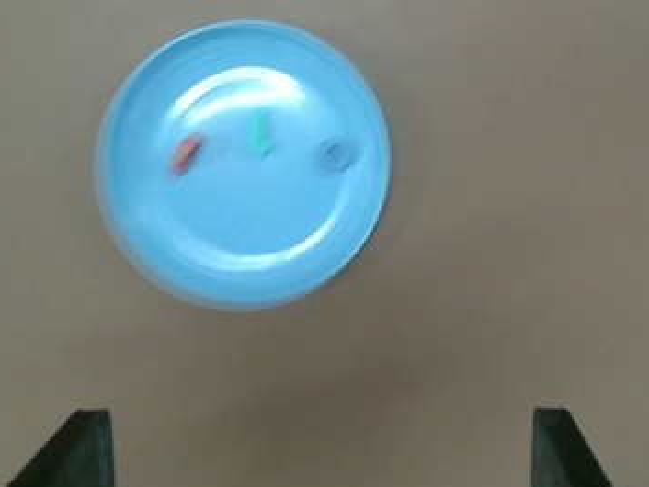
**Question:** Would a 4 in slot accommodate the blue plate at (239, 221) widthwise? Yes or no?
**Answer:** no

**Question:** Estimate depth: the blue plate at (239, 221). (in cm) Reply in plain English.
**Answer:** The range from the camera to the blue plate at (239, 221) is 51.6 cm.

